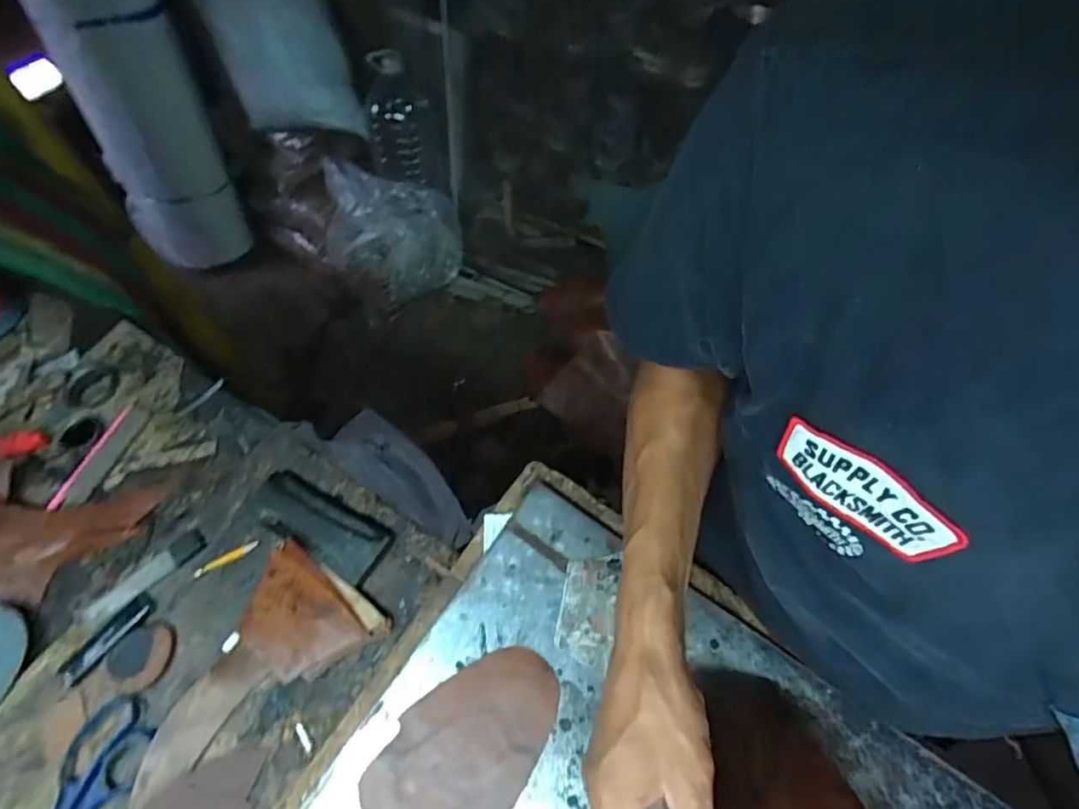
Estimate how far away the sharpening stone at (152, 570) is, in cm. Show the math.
Opposite edges: (82, 621), (203, 535)
Actual size across the view ≈ 14.1 cm
Size in pixels = sqrt((203 - 82)^2 + (621 - 535)^2) = 148 px
Focal length ≈ 570 px
Distance = focal length * actual size / size in pixels = 570 * 14.1 / 148 = 54.3 cm
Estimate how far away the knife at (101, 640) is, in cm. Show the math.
Opposite edges: (63, 680), (152, 597)
Actual size across the view ≈ 10.9 cm
Size in pixels = sqrt((152 - 63)^2 + (680 - 597)^2) = 122 px
Distance = focal length * actual size / size in pixels = 570 * 10.9 / 122 = 50.9 cm
